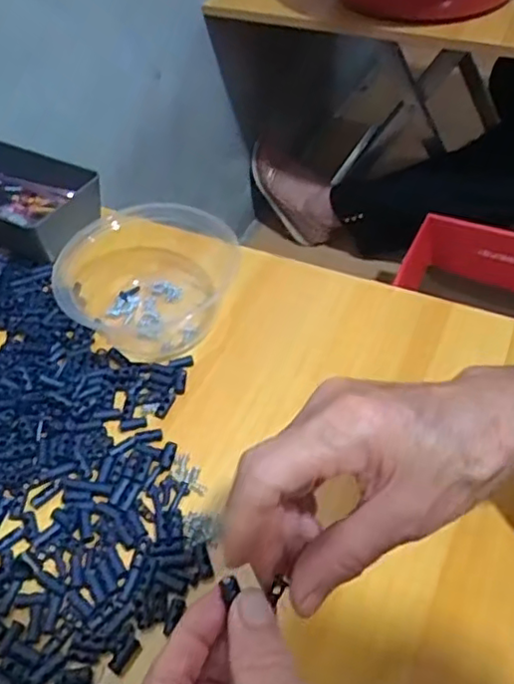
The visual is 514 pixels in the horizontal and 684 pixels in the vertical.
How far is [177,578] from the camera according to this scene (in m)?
0.372

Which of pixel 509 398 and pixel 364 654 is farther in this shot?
pixel 364 654

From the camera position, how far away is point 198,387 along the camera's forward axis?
1.519ft

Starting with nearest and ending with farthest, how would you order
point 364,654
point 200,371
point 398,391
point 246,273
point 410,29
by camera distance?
point 398,391
point 364,654
point 200,371
point 246,273
point 410,29

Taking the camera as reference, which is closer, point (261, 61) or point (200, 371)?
point (200, 371)

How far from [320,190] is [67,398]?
2.822 ft

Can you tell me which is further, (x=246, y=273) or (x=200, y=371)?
(x=246, y=273)

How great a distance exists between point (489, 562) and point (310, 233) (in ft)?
3.150

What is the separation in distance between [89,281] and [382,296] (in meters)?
0.241

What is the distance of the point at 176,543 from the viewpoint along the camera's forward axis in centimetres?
38.4

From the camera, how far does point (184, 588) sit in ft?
1.211

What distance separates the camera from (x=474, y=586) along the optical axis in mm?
368

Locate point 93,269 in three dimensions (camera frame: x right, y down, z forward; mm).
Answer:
(-140, -63, 545)

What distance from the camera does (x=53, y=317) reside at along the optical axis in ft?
1.670

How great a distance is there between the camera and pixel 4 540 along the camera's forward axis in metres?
0.394

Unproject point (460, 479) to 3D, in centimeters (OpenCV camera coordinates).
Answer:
(8.3, 5.5, 26.9)

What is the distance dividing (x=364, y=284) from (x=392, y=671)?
0.278 m

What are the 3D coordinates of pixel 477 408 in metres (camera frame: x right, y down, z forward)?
(0.094, 0.028, 0.280)

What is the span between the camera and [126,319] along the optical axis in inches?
19.91

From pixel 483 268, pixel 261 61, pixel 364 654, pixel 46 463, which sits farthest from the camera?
pixel 261 61

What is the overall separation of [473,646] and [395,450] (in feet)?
0.512

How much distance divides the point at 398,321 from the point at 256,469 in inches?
10.50

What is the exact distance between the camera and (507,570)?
37.1 centimetres
